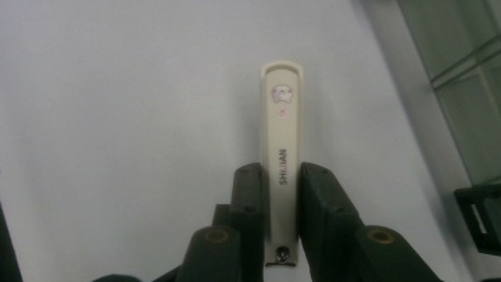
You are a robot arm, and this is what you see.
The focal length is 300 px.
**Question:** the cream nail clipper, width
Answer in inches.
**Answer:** The real width of the cream nail clipper is roughly 0.4 in.

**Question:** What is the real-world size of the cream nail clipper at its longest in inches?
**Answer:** Along its longest axis, the cream nail clipper measures 2.3 in.

